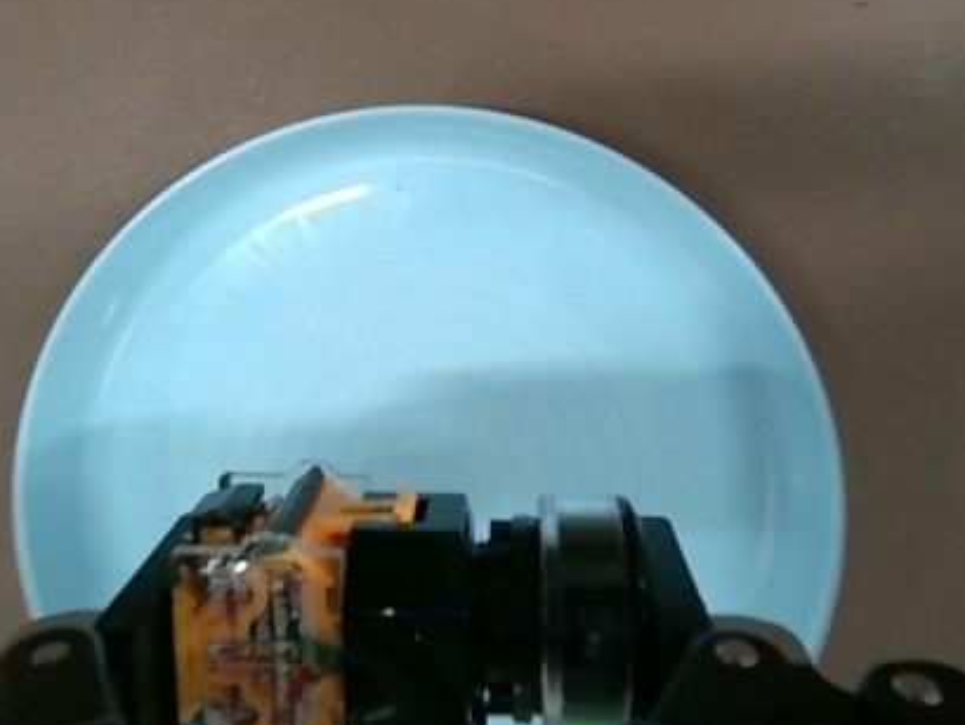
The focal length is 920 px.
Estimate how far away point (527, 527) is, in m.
0.14
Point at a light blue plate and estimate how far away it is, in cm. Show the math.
Pixel: (428, 298)
Opposite edges: (44, 351), (819, 389)
Size in pixels = sqrt((819 - 44)^2 + (389 - 351)^2) = 776 px
True size ≈ 17.3 cm
Distance = focal length * true size / size in pixels = 920 * 17.3 / 776 = 20.5 cm
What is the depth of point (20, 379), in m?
0.23
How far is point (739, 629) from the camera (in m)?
0.12
